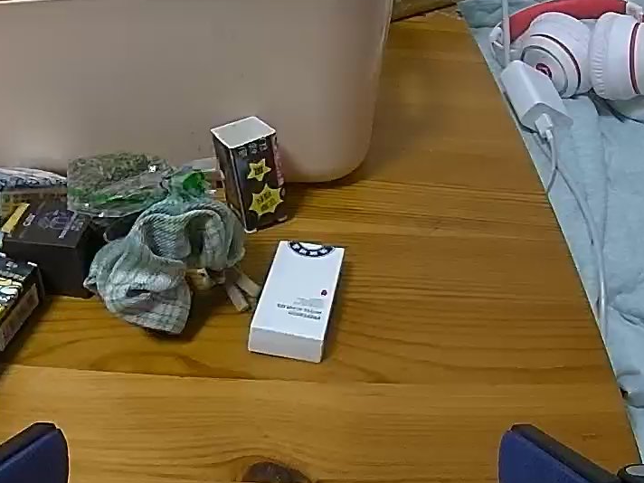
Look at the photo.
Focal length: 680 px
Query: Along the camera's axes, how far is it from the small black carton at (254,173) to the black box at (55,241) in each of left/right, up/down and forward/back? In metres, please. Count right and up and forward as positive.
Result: [-0.089, -0.034, -0.033]
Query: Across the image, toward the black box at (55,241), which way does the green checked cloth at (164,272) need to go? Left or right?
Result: left
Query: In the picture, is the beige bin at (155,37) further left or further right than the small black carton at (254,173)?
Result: left
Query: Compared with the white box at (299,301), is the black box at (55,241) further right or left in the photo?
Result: left
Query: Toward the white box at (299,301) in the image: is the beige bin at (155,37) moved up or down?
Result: down
